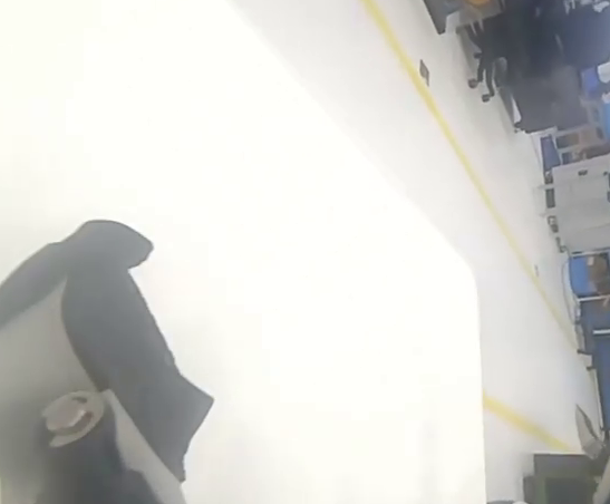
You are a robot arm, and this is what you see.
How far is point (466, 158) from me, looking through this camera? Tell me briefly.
Roughly 10.1 ft from the viewpoint.
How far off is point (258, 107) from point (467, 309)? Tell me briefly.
Around 1.6 ft.
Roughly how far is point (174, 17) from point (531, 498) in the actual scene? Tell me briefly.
About 11.3 ft apart.
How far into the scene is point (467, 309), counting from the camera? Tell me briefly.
It's roughly 2.5 ft from the lens.
